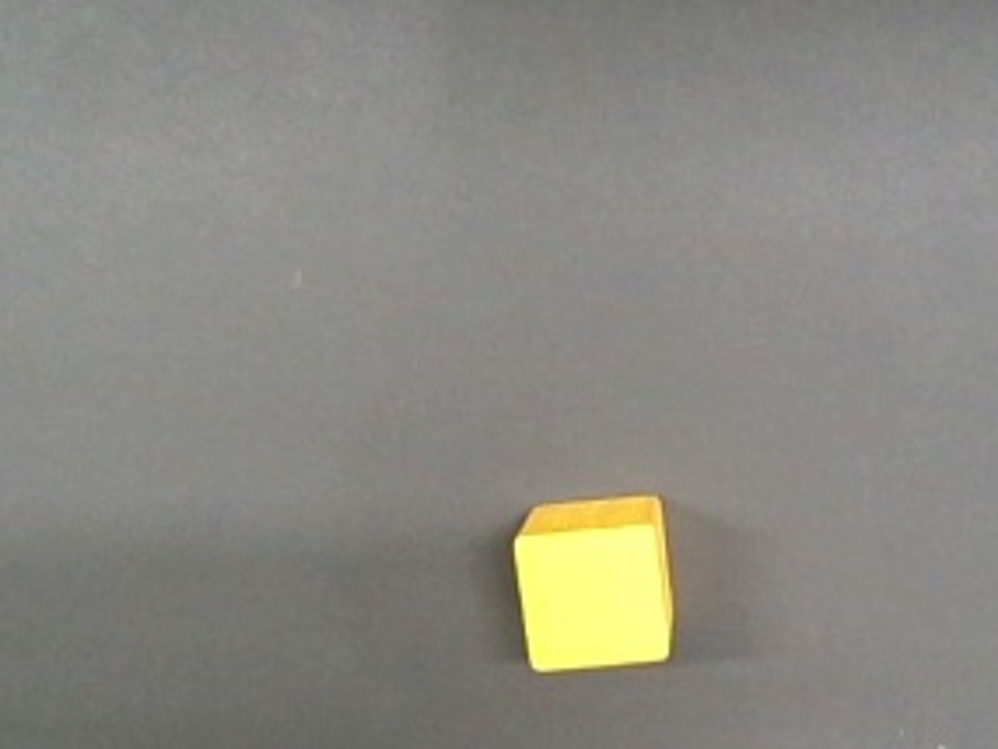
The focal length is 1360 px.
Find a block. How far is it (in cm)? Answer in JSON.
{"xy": [593, 586], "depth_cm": 47.9}
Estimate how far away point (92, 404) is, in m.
0.53
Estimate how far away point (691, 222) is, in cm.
50.3
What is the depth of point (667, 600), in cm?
48.5
